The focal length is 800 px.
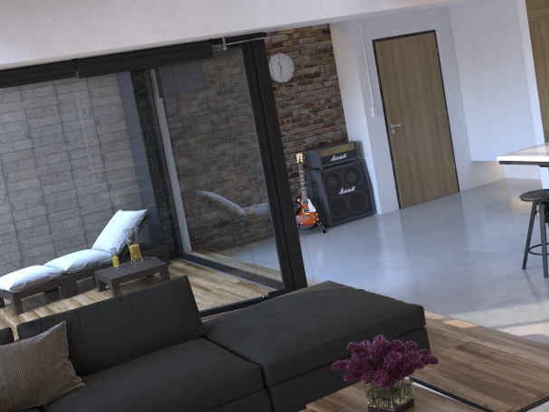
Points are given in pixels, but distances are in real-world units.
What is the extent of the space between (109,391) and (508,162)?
4.13m

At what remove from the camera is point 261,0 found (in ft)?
17.9

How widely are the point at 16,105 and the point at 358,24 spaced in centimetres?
495

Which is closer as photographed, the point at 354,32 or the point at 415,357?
the point at 415,357

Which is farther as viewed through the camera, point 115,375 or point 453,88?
point 453,88

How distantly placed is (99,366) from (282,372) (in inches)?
38.9

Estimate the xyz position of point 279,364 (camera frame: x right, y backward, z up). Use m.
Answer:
(0.03, -3.99, -0.78)

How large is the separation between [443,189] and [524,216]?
198 cm

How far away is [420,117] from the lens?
1005 centimetres

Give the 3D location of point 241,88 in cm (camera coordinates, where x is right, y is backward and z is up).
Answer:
(-25, -607, 89)

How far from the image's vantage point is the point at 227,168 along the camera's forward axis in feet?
20.1

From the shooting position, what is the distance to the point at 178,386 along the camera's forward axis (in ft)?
12.6

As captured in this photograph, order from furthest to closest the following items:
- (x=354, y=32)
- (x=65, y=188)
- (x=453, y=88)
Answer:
(x=453, y=88)
(x=354, y=32)
(x=65, y=188)

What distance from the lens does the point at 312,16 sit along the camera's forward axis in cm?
565

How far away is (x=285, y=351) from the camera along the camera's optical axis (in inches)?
160

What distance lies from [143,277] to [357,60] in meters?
4.60

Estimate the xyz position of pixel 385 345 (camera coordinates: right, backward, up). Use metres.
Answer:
(0.42, -3.09, -0.53)

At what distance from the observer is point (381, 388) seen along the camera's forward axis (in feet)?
10.2

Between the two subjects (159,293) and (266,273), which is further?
(266,273)

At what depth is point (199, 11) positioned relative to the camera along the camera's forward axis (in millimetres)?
5244

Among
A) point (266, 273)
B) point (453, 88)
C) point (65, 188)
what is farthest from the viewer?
point (453, 88)

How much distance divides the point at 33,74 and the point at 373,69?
5306 millimetres

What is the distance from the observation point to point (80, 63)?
210 inches
